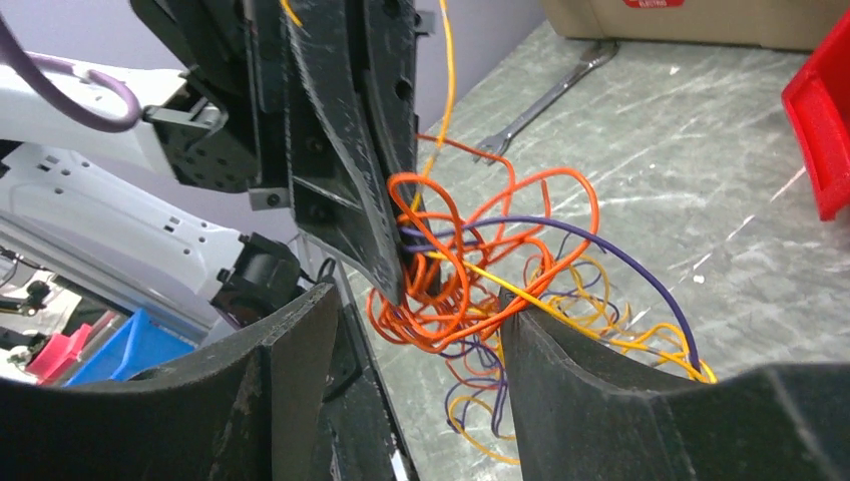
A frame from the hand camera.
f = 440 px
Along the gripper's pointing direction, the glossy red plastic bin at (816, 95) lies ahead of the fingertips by 174 mm.
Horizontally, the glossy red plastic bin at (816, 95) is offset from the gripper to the right.
